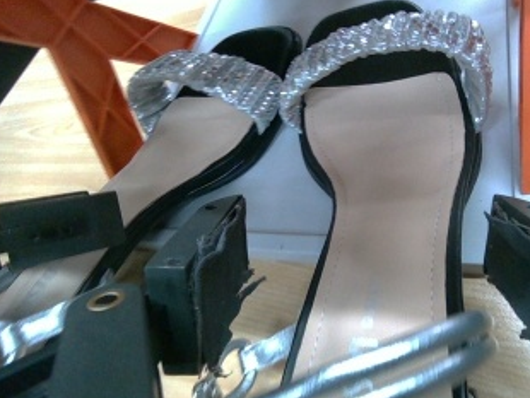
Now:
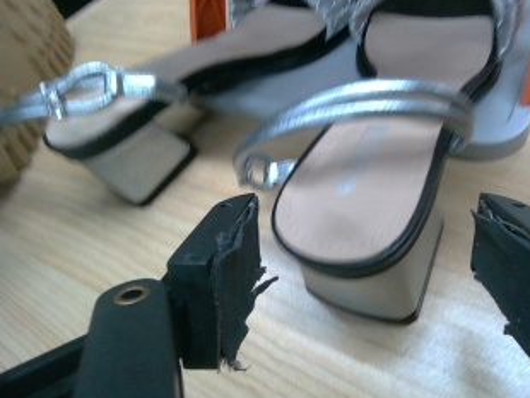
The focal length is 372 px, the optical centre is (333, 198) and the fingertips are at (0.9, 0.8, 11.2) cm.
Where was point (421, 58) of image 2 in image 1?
[384, 151]
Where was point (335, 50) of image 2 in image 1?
[275, 141]
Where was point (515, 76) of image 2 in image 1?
[501, 143]
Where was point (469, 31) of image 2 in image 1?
[428, 97]
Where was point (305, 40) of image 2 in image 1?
[235, 145]
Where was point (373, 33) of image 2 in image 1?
[313, 120]
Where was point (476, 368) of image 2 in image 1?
out of view
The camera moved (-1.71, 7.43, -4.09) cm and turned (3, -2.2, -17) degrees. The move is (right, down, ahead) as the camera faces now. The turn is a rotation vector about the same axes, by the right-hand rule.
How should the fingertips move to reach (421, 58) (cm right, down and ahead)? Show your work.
In image 1: (384, 151)
Lens distortion: small
With the camera's turn undone = (384, 151) rotated by (-3, 2.2, 17) degrees = (407, 189)
Disparity in y = 189 − 58 = 131 px
Pixels from centre = 189 − 198 = -9 px
Depth = (focal length × move down − pixels from centre × move ahead) / disparity = (372 × 7.43 − (-9) × (-4.09)) / 131 = (2763.96 − 36.81) / 131 = 2727.15 / 131 = 20.8 cm
Right of the camera = (x − centre x) × depth / focal length = (421 − 333) × 20.8 / 372 = 4.9 cm
Down from the camera = (y − centre y) × depth / focal length = (58 − 198) × 20.8 / 372 = -7.8 cm
From the fingertips = (right, down, depth) − fingertips = (4.9, -7.8, 20.8) − (0.9, 0.8, 11.2) = (4.0, -8.6, 9.6) cm
Is that point where the fingertips would close? no
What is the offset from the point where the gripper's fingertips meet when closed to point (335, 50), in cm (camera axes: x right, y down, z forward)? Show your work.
In image 1: (275, 141)
Lens distortion: small
With the camera's turn undone = (275, 141) rotated by (-3, 2.2, 17) degrees = (306, 149)
Disparity in y = 149 − 50 = 99 px
Pixels from centre = 149 − 198 = -49 px
Depth = (focal length × move down − pixels from centre × move ahead) / disparity = (372 × 7.43 − (-49) × (-4.09)) / 99 = (2763.96 − 200.41) / 99 = 2563.55 / 99 = 25.9 cm
Right of the camera = (x − centre x) × depth / focal length = (335 − 333) × 25.9 / 372 = 0.1 cm
Down from the camera = (y − centre y) × depth / focal length = (50 − 198) × 25.9 / 372 = -10.3 cm
From the fingertips = (right, down, depth) − fingertips = (0.1, -10.3, 25.9) − (0.9, 0.8, 11.2) = (-0.8, -11.1, 14.7) cm
Is that point where the fingertips would close? no
